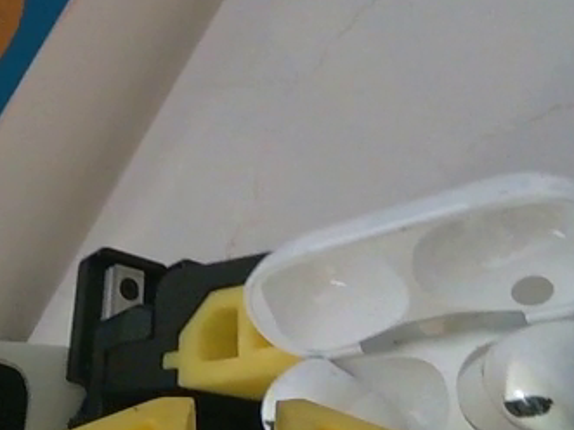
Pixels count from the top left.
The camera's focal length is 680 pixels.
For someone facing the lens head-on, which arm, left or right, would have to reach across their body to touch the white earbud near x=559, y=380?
right

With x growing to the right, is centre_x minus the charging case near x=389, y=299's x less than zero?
yes

